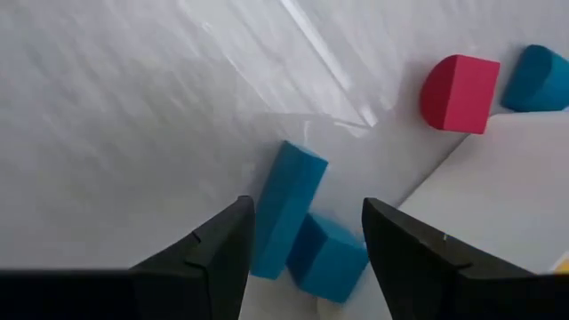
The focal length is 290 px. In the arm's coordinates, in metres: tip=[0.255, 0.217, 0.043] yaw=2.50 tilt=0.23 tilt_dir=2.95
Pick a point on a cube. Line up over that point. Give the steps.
Cube: at (331, 258)
Spot straight below the gripper: (294, 188)
Offset right in the picture ≈ 0.018 m
Offset up in the picture ≈ -0.036 m
Picture right, in the arm's axes = (cos(yaw), sin(yaw)) = (cos(2.50), sin(2.50)) = (-0.801, 0.598)
Picture up, in the arm's axes = (-sin(yaw), cos(yaw)) = (-0.598, -0.801)
Move = offset right × picture right + offset up × picture up = 0.018 × (-0.801, 0.598) + (-0.036) × (-0.598, -0.801) = (0.007, 0.040) m
Target = tip + move = (0.255, 0.217) + (0.007, 0.040) = (0.262, 0.257) m
Length of the move = √(0.007² + 0.040²) = 0.041 m
Lined up before the move (within 0.02 m)? 0.041 ≥ 0.02, so no
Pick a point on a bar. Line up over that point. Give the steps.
Bar: at (286, 209)
Spot straight below the gripper: (294, 188)
Offset right in the picture ≈ -0.004 m
Offset up in the picture ≈ -0.009 m
Picture right, in the arm's axes = (cos(yaw), sin(yaw)) = (cos(2.50), sin(2.50)) = (-0.801, 0.598)
Picture up, in the arm's axes = (-sin(yaw), cos(yaw)) = (-0.598, -0.801)
Move = offset right × picture right + offset up × picture up = -0.004 × (-0.801, 0.598) + (-0.009) × (-0.598, -0.801) = (0.009, 0.005) m
Target = tip + move = (0.255, 0.217) + (0.009, 0.005) = (0.264, 0.222) m
Length of the move = √(0.009² + 0.005²) = 0.010 m
Lined up before the move (within 0.02 m)? 0.010 < 0.02, so yes
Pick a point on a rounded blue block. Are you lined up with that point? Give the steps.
Rounded blue block: at (538, 76)
Spot straight below the gripper: (294, 188)
Offset right in the picture ≈ 0.151 m
Offset up in the picture ≈ 0.053 m
Picture right, in the arm's axes = (cos(yaw), sin(yaw)) = (cos(2.50), sin(2.50)) = (-0.801, 0.598)
Picture up, in the arm's axes = (-sin(yaw), cos(yaw)) = (-0.598, -0.801)
Move = offset right × picture right + offset up × picture up = 0.151 × (-0.801, 0.598) + 0.053 × (-0.598, -0.801) = (-0.153, 0.048) m
Target = tip + move = (0.255, 0.217) + (-0.153, 0.048) = (0.102, 0.265) m
Length of the move = √((-0.153)² + 0.048²) = 0.160 m
Lined up (within 0.02 m)? 0.160 ≥ 0.02, so no
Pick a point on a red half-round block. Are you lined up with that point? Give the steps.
Red half-round block: at (458, 93)
Spot straight below the gripper: (294, 188)
Offset right in the picture ≈ 0.088 m
Offset up in the picture ≈ 0.042 m
Picture right, in the arm's axes = (cos(yaw), sin(yaw)) = (cos(2.50), sin(2.50)) = (-0.801, 0.598)
Picture up, in the arm's axes = (-sin(yaw), cos(yaw)) = (-0.598, -0.801)
Move = offset right × picture right + offset up × picture up = 0.088 × (-0.801, 0.598) + 0.042 × (-0.598, -0.801) = (-0.096, 0.019) m
Target = tip + move = (0.255, 0.217) + (-0.096, 0.019) = (0.159, 0.236) m
Length of the move = √((-0.096)² + 0.019²) = 0.098 m
Lined up (within 0.02 m)? 0.098 ≥ 0.02, so no
